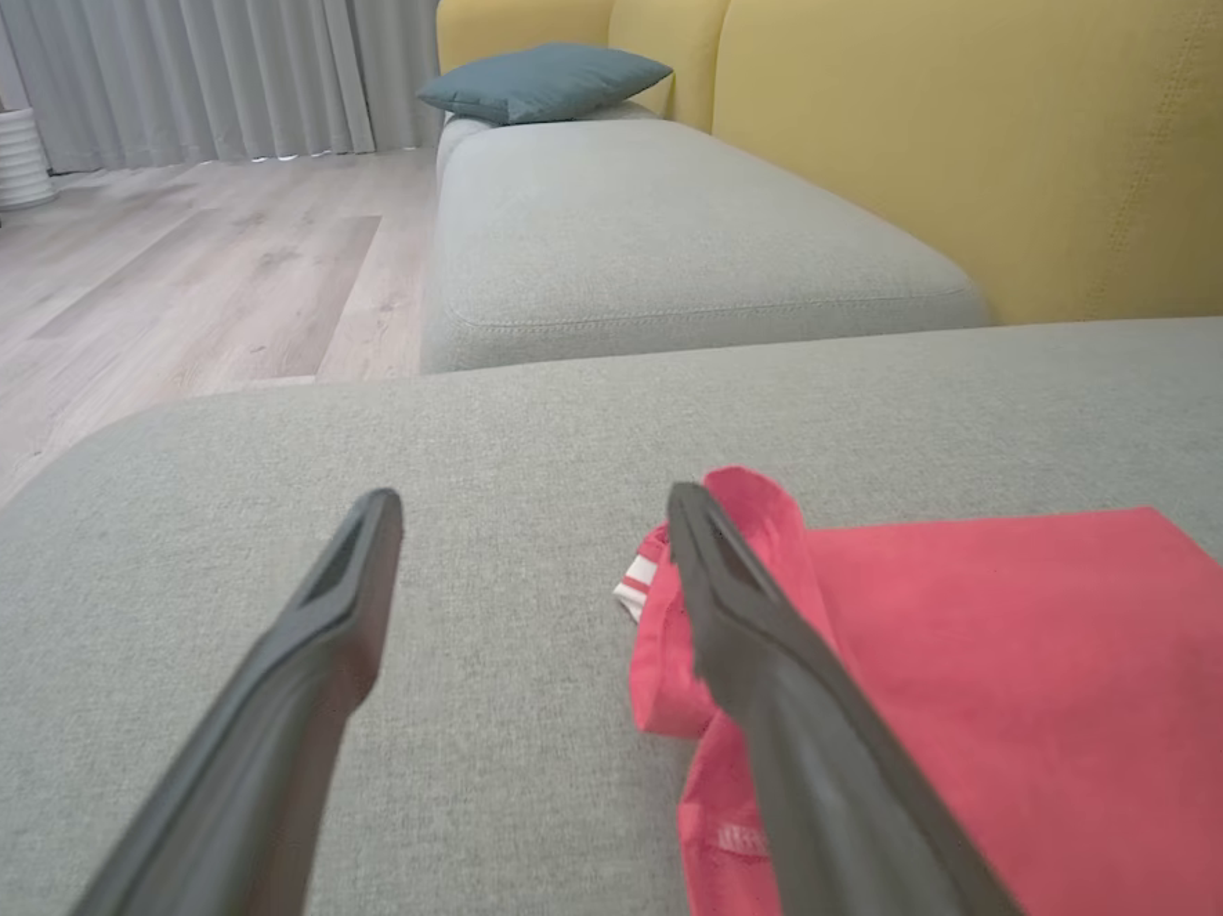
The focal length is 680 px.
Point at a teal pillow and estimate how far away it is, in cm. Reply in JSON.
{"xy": [553, 82], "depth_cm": 154.1}
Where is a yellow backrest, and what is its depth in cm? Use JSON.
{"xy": [1100, 96], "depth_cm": 55.0}
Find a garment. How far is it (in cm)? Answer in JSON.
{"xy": [1155, 755], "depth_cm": 16.5}
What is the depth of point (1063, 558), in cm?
22.1
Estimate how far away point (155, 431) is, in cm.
41.6
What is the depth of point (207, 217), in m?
2.41
